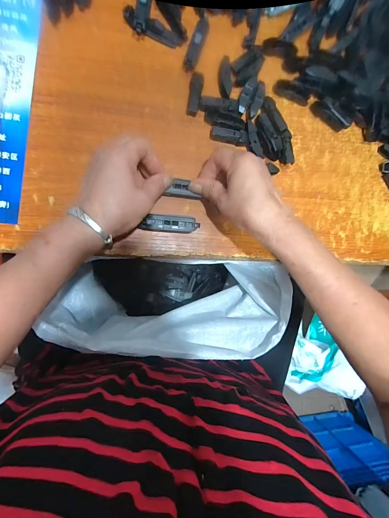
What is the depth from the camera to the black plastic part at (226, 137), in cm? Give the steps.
Edges: (209, 133), (247, 139)
True size parallel to the image plane ≈ 4.9 cm
Apparent size = √((247 - 209)² + (139 - 133)²) = 38 px
Focal length ≈ 270 px
Depth = focal length · true size / apparent size = 270 · 4.9 / 38 = 34.8 cm
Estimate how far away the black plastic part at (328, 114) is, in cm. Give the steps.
Edges: (315, 101), (348, 127)
True size parallel to the image plane ≈ 5.9 cm
Apparent size = √((348 - 315)² + (127 - 101)²) = 42 px
Depth = focal length · true size / apparent size = 270 · 5.9 / 42 = 37.9 cm
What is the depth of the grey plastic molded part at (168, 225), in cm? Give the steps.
Edges: (141, 222), (199, 226)
True size parallel to the image plane ≈ 7.3 cm
Apparent size = √((199 - 141)² + (226 - 222)²) = 58 px
Depth = focal length · true size / apparent size = 270 · 7.3 / 58 = 34.0 cm
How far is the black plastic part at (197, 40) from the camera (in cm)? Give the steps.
Edges: (206, 17), (186, 71)
True size parallel to the image plane ≈ 7.5 cm
Apparent size = √((206 - 186)² + (71 - 17)²) = 58 px
Depth = focal length · true size / apparent size = 270 · 7.5 / 58 = 34.9 cm
